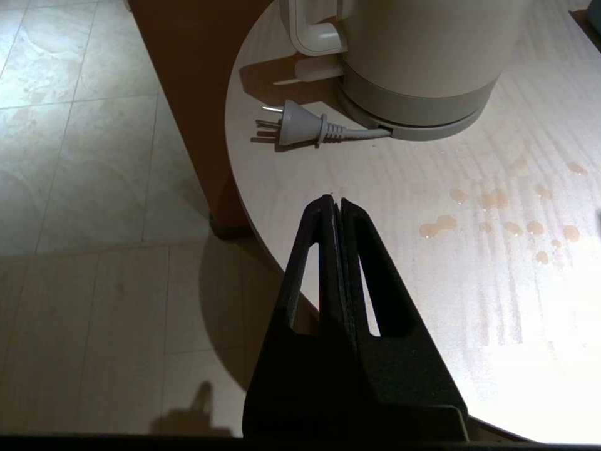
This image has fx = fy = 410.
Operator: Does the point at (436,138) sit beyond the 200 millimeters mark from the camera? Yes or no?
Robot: Yes.
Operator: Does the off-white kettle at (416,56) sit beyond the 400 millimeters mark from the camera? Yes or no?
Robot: No.
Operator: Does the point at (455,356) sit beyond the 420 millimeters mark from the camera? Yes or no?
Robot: No.
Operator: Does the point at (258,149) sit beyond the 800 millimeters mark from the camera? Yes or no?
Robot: No.
